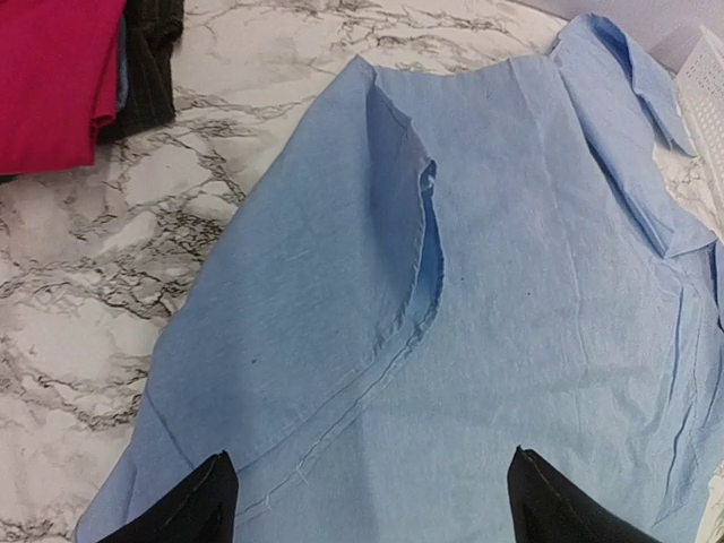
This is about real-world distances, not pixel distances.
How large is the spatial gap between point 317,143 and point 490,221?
13.1 cm

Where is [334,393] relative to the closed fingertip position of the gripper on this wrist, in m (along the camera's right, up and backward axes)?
(-0.021, -0.012, -0.119)

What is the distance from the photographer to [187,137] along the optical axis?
0.224 metres

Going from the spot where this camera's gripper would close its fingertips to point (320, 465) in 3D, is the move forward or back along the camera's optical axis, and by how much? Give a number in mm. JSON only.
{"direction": "forward", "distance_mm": 108}

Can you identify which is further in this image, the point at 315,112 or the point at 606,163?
the point at 606,163

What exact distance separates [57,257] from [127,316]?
0.221 ft

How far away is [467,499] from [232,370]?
0.554 feet

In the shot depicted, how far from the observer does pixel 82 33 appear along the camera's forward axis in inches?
5.78

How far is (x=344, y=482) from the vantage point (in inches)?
7.95

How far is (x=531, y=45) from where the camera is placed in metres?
0.332

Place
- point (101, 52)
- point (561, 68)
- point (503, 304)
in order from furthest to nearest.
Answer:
point (561, 68), point (503, 304), point (101, 52)

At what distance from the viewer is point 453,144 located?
270 millimetres

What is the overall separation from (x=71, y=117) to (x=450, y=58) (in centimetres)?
29.4

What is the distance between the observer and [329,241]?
0.745 feet

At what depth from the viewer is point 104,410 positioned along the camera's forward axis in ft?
0.583

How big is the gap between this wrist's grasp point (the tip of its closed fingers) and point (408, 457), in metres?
0.135

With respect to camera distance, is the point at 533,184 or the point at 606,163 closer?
the point at 533,184

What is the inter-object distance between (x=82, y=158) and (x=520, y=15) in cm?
44.9

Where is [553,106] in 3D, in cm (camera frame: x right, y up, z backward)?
(15.9, 14.9, -28.1)

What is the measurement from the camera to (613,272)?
0.899ft

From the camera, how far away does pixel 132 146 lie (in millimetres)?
214

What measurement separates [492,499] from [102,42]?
0.375 m

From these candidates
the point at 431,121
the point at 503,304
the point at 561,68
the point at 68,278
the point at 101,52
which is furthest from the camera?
the point at 561,68

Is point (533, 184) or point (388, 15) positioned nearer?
point (533, 184)

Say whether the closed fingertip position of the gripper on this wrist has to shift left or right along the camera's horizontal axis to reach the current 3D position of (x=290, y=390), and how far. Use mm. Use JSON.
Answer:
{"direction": "left", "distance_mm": 45}

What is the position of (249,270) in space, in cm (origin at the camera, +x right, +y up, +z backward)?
(-6.7, 0.5, -20.8)

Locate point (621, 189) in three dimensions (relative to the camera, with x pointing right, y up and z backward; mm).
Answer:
(237, 84, -298)
